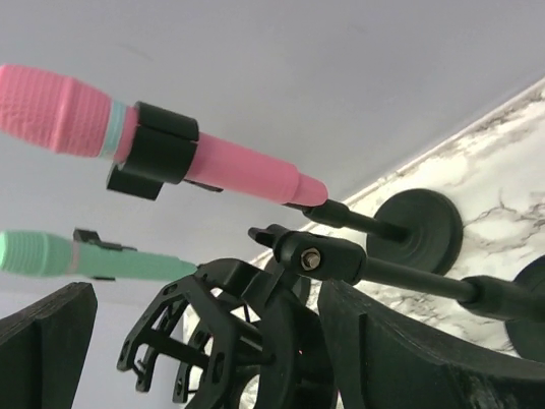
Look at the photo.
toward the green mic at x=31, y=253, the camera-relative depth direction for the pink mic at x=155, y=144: farther
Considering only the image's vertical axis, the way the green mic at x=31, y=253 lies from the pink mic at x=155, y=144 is down.
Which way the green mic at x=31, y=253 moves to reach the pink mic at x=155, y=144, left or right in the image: right.
